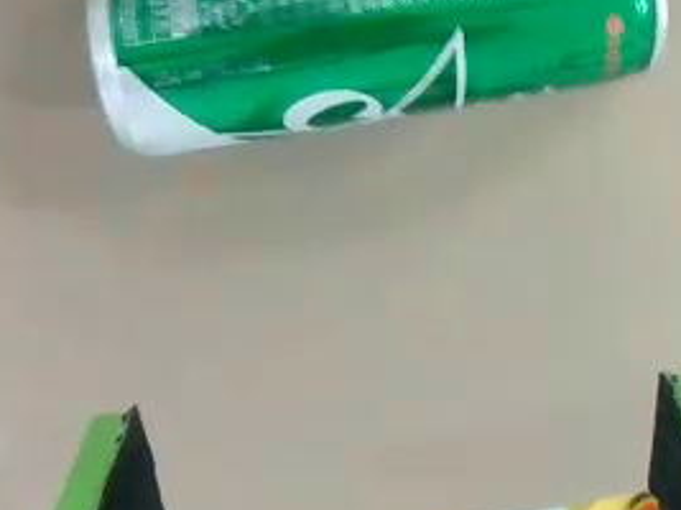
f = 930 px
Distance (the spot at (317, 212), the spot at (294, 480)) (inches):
5.2
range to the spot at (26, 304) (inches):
11.7
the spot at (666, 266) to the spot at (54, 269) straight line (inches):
8.2
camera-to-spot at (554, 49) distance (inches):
7.9
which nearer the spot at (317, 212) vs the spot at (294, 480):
spot at (317, 212)
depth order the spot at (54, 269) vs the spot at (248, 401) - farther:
spot at (248, 401)
